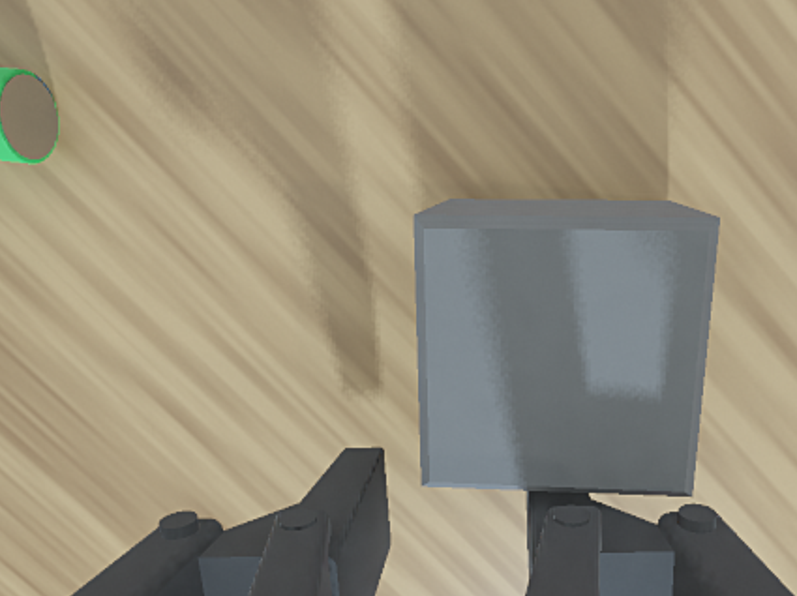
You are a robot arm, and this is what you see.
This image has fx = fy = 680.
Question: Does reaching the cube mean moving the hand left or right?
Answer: right

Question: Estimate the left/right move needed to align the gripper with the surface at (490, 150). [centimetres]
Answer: 0.5 right

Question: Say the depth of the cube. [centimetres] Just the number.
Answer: 8.3

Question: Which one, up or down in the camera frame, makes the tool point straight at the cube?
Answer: up

